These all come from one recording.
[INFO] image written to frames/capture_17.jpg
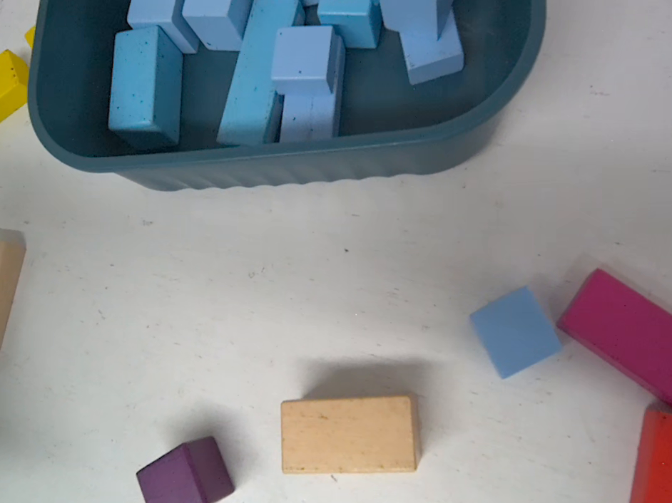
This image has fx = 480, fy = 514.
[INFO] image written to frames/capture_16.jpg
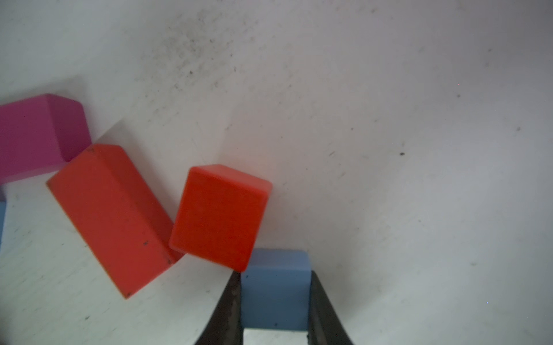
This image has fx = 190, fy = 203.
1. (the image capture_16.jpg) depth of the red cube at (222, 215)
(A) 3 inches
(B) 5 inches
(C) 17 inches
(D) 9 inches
A
